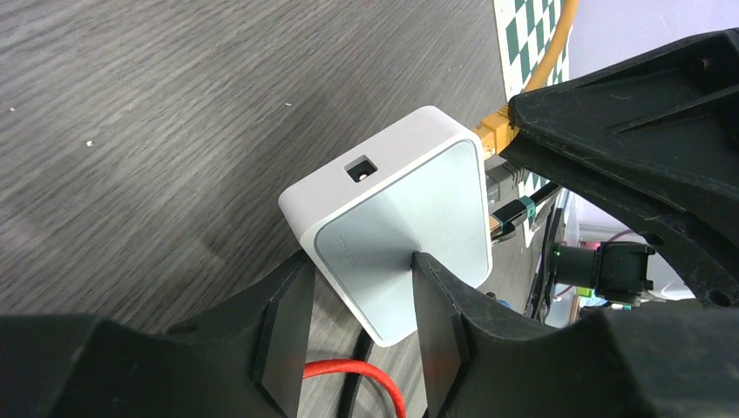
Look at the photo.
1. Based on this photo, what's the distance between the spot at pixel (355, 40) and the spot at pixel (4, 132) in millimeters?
135
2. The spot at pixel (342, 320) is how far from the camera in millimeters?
187
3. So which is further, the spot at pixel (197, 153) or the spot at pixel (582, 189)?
spot at pixel (582, 189)
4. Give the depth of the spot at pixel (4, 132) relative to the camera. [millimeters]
81
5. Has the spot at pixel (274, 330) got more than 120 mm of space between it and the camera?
no
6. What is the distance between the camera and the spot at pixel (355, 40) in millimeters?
176
